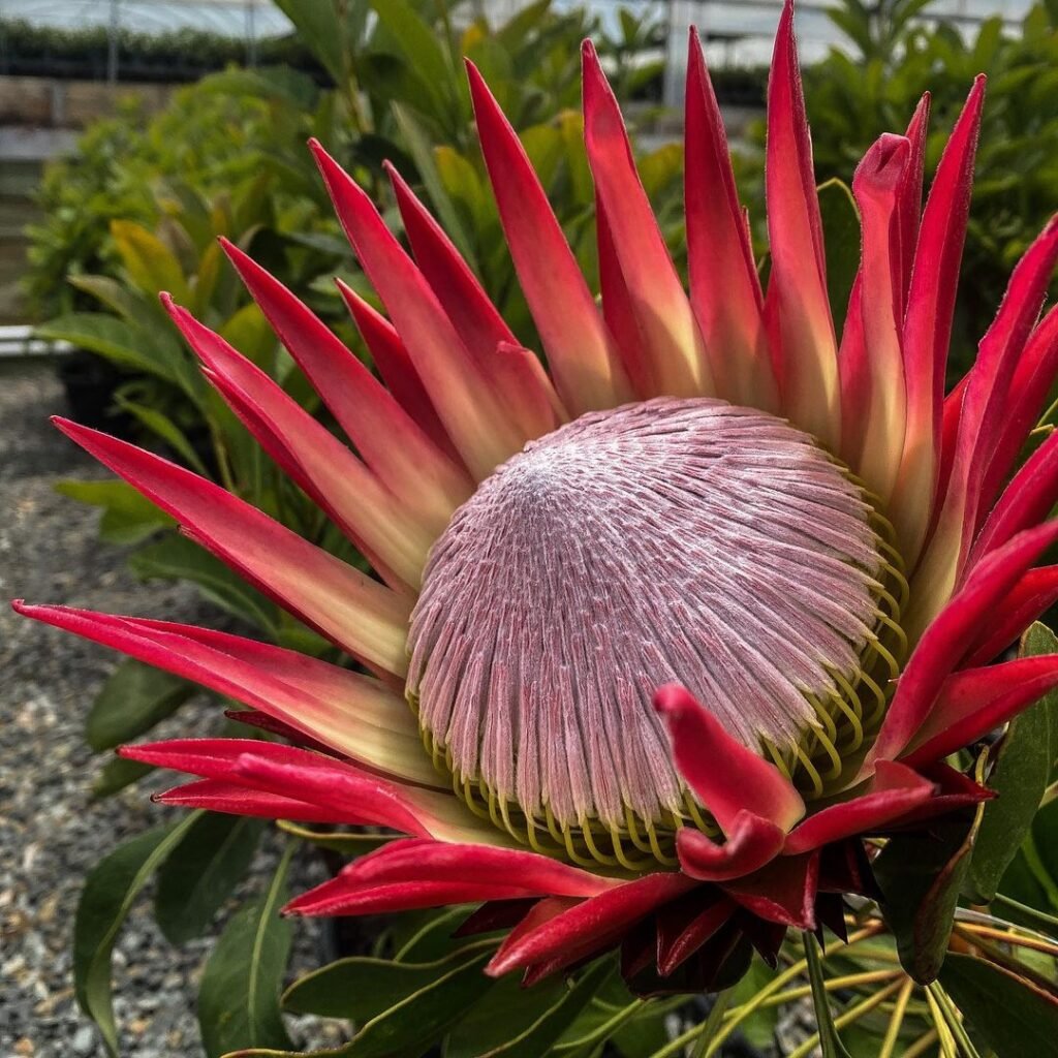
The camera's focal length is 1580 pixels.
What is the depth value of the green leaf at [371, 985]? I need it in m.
Maybe 0.312m.
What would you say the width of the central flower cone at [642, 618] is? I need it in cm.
8.2cm wide.
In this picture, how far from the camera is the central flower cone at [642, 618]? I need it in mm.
254mm.
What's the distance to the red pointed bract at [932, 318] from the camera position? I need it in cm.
About 23.1cm.
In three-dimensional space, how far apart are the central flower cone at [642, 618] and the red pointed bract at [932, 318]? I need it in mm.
I get 65mm.
